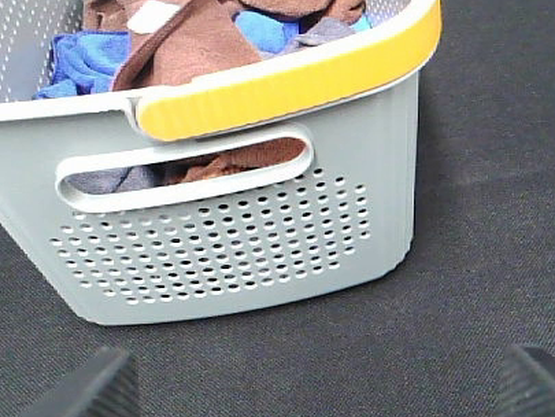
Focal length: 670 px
**I need the actual distance from the towel at (x=202, y=43) to the blue cloth at (x=84, y=58), not the on-screen one. No need to be exact. Spell it out.**
ten centimetres

**What is the Euclidean distance between the grey perforated basket at (x=236, y=242) and pixel (x=54, y=272)? No need to be exact. Spell it out.**
ten centimetres

**The grey perforated basket at (x=236, y=242) is how far from the camera? No need to be exact. Spell it out.**
thirty-six centimetres

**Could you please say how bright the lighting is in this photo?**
Bright, with washed-out highlights

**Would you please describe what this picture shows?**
A light grey perforated basket with a yellow handle holds brown, blue and grey cloths on a dark surface, with the tips of a gripper visible at the bottom edge.

**How far into the scene is the small white tag at (x=150, y=15), counting from the camera? No need to be exact. Spell it out.**
forty-seven centimetres

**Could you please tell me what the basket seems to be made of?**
Plastic, it seems

